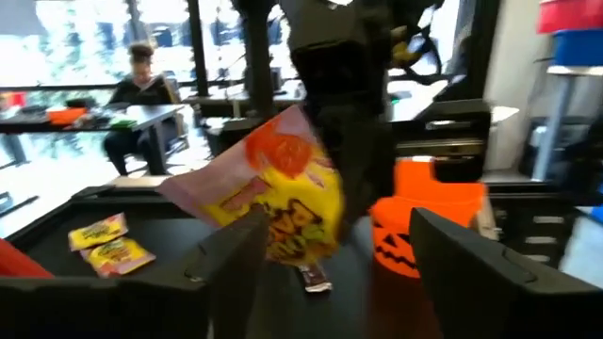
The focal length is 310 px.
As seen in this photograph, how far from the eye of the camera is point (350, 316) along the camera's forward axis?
334mm

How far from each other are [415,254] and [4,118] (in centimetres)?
237.7

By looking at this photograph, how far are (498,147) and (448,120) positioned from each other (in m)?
3.298

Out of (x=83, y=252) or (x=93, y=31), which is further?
(x=93, y=31)

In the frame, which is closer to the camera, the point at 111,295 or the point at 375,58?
the point at 111,295

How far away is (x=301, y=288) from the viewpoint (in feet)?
1.234

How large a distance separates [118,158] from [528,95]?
370.0 centimetres

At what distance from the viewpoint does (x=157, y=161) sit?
2101mm

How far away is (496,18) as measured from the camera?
45.0cm

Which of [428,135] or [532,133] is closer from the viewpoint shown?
[428,135]

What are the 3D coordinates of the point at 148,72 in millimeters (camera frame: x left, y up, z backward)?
(1256, 803, -2444)

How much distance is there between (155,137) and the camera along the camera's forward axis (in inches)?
79.70

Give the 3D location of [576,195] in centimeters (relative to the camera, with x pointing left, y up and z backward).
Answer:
(-50.3, -4.2, -55.8)

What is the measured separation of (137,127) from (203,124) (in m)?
0.969

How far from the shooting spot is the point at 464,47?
476 millimetres

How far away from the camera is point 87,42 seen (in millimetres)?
2733

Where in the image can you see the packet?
(282, 203)

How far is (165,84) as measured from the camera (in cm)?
243.9
